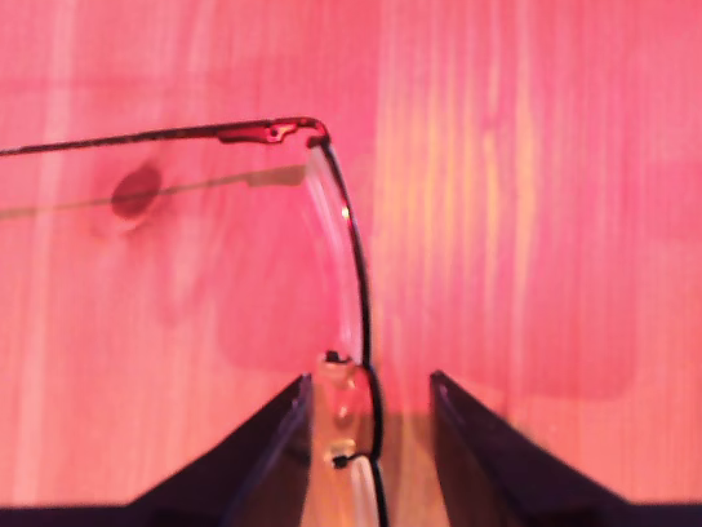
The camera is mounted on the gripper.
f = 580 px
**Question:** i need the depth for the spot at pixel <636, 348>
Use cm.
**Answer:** Maybe 13.9 cm.

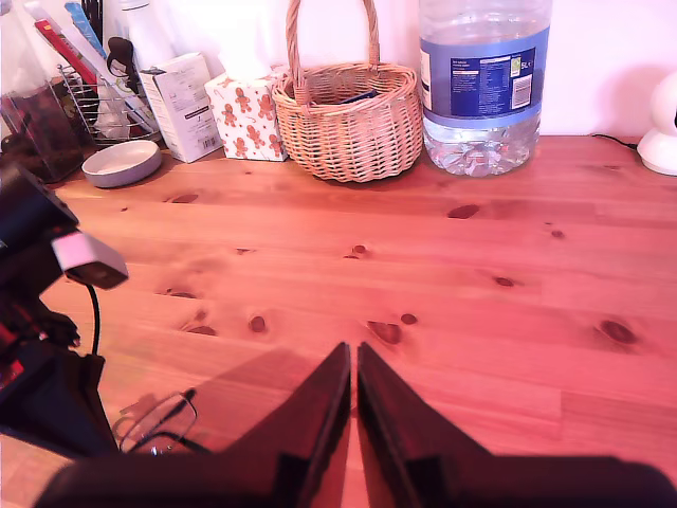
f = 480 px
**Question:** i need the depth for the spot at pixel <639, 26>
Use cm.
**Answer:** Maybe 59.7 cm.

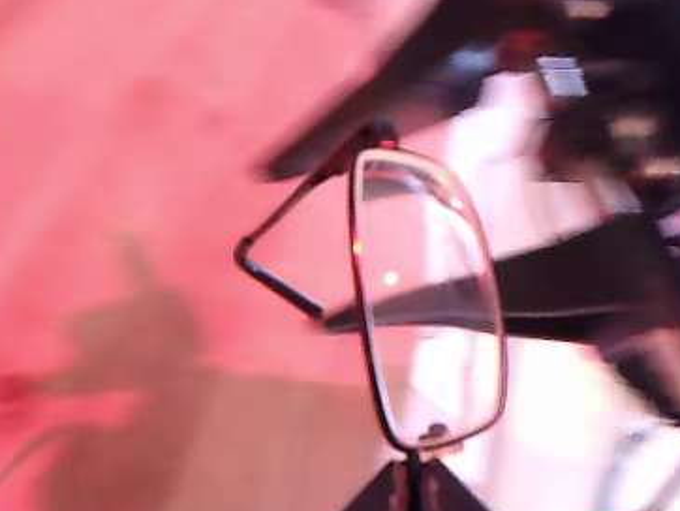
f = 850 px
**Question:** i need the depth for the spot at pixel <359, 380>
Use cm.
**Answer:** Maybe 38.1 cm.

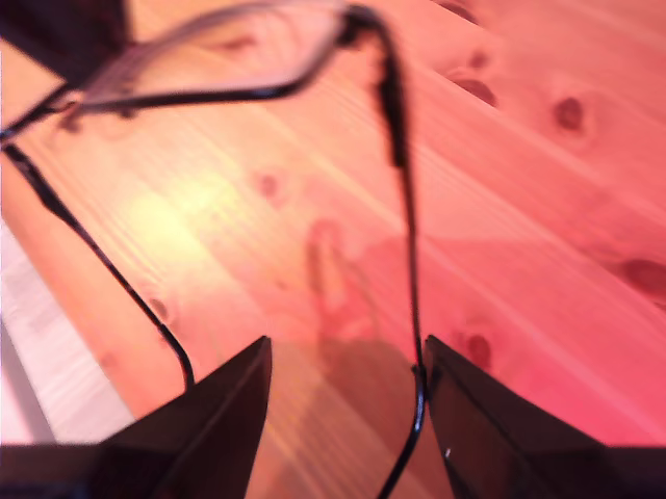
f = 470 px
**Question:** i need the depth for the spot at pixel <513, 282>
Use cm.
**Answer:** Maybe 24.6 cm.

